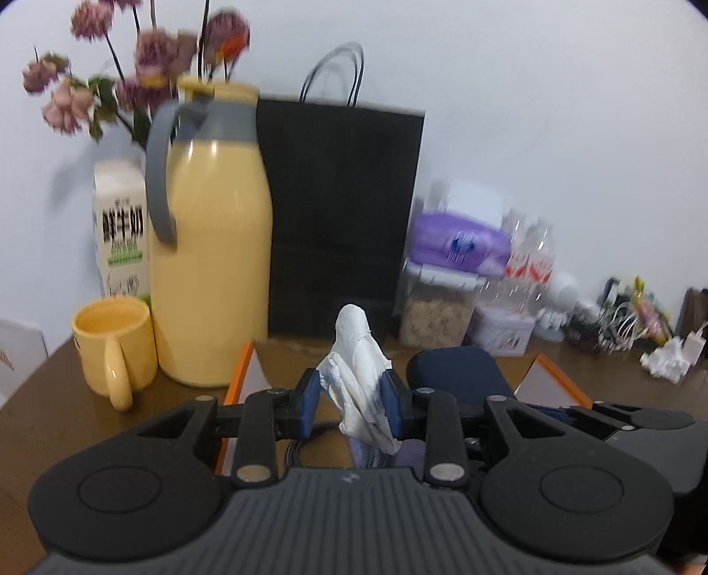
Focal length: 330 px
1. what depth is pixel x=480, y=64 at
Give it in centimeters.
44.2
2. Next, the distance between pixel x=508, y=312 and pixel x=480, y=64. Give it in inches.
17.2
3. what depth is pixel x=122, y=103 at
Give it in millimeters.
306
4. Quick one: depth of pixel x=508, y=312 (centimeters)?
50.0
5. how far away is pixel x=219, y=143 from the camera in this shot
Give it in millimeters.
266
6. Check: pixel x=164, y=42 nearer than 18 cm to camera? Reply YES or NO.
NO
